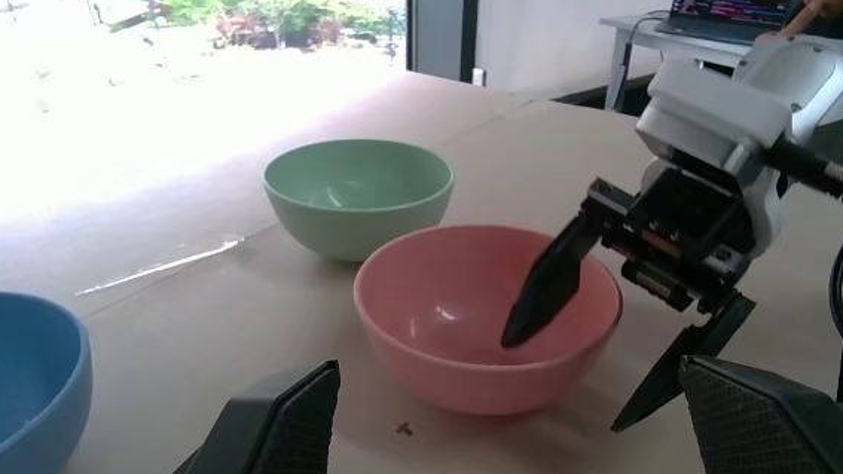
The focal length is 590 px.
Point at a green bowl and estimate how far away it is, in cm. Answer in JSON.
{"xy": [347, 196], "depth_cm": 46.1}
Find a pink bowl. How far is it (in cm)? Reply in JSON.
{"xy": [436, 293], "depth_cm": 34.4}
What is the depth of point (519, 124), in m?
0.716
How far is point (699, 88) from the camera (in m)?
0.224
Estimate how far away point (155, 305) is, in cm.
37.1
